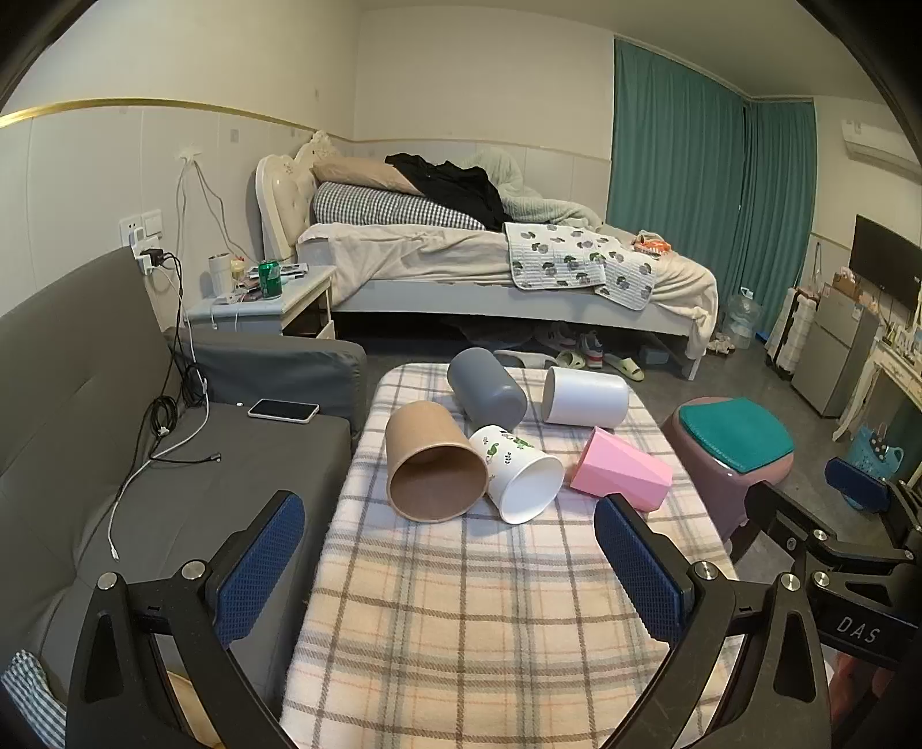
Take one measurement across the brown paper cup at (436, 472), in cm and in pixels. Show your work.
Real span ≈ 11.2 cm
Opposite edges: (434, 403), (438, 521)
Span in the image = √((438 − 434)² + (521 − 403)²) = 118 px
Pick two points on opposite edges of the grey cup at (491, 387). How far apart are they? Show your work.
Real span ≈ 6.7 cm
Opposite edges: (462, 405), (511, 377)
Span in the image = √((511 − 462)² + (405 − 377)²) = 56 px
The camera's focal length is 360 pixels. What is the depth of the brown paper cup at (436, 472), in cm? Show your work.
Distance = focal length × real span / span in the image = 360 × 11.2 / 118 = 34.2 cm
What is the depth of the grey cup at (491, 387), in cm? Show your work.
Distance = focal length × real span / span in the image = 360 × 6.7 / 56 = 43.1 cm
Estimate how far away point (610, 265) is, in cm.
131.5
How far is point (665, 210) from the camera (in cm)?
245.1
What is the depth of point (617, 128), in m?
2.096
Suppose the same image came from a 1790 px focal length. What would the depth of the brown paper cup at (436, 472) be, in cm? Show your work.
Distance = focal length × real span / span in the image = 1790 × 11.2 / 118 = 169.9 cm
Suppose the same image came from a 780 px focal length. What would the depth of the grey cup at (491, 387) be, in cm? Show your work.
Distance = focal length × real span / span in the image = 780 × 6.7 / 56 = 93.3 cm
